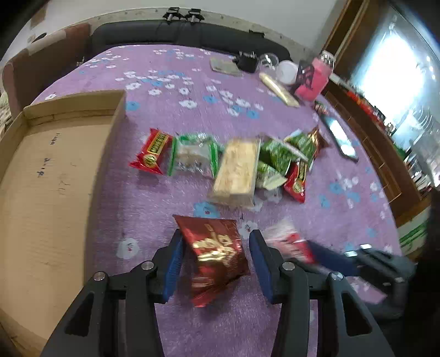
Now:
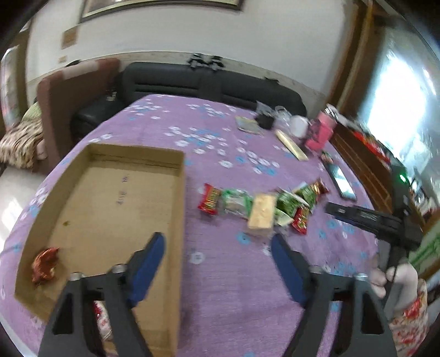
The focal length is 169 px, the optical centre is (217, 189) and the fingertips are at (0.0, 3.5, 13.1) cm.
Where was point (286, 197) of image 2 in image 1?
[275, 145]
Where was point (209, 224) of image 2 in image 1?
[152, 191]
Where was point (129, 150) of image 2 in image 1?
[60, 103]
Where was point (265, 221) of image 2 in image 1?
[242, 182]
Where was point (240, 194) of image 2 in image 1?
[203, 139]
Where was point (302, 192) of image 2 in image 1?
[296, 141]
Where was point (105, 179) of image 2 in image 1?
[34, 147]
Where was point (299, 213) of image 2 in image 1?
[293, 171]
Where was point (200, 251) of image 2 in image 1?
[133, 238]
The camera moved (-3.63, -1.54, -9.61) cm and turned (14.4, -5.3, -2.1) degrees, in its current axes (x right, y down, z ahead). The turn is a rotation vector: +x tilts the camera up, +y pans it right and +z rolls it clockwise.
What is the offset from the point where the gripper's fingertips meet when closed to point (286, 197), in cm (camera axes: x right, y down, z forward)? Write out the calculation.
Same point in image 1: (275, 145)
Lens distortion: small
With the camera's turn undone = (275, 145) rotated by (-14.4, 5.3, 2.1) degrees = (292, 190)
Shift in y = 190 - 197 = -7 px, too small to triangulate
Estimated depth ≈ 28.0 cm
Right of the camera ≈ 12.3 cm
Down from the camera ≈ 1.3 cm
Offset = (right, down, depth) - fingertips = (12.3, 1.3, 28.0) - (0.0, 3.5, 13.1) = (12.3, -2.2, 14.9) cm
Between the fingers? no
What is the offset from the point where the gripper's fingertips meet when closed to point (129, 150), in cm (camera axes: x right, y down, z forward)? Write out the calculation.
Same point in image 1: (60, 103)
Lens distortion: too large to triangulate
Estimated depth ≈ 27.3 cm
Right of the camera ≈ -15.9 cm
Down from the camera ≈ -7.1 cm
Offset = (right, down, depth) - fingertips = (-15.9, -7.1, 27.3) - (0.0, 3.5, 13.1) = (-15.9, -10.6, 14.2) cm
Between the fingers? no
